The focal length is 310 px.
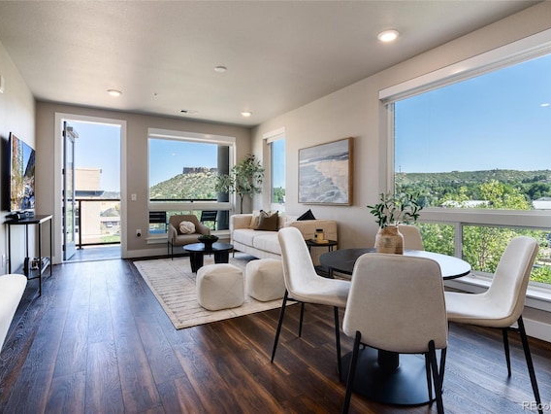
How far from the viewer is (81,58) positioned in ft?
11.0

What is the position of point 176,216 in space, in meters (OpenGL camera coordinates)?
(-1.80, -0.17, -5.63)

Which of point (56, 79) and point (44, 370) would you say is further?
point (56, 79)

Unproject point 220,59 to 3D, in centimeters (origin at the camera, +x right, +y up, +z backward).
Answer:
(-59, 160, -338)

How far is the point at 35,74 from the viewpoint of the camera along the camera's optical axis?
12.5 feet

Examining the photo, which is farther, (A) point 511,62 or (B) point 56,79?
(B) point 56,79

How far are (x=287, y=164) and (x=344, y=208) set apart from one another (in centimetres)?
161

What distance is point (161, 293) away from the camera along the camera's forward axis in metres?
3.48

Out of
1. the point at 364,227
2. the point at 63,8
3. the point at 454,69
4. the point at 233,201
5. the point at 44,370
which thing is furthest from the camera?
the point at 233,201

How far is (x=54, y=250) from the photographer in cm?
507

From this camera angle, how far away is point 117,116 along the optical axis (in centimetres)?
549

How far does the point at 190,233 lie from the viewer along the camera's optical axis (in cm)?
550

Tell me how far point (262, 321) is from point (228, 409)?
1.17 m

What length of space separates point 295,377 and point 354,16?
9.00ft

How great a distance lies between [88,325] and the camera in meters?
2.64

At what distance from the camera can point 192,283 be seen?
3921 millimetres

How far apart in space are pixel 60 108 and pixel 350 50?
4.64 metres

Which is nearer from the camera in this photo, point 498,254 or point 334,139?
point 498,254

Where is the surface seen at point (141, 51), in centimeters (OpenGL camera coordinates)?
(-137, 159, -318)

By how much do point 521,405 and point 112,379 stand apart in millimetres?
2275

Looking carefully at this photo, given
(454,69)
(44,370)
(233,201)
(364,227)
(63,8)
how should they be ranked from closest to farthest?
(44,370) < (63,8) < (454,69) < (364,227) < (233,201)

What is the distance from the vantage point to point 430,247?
3.31 metres

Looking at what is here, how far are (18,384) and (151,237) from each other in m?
4.14
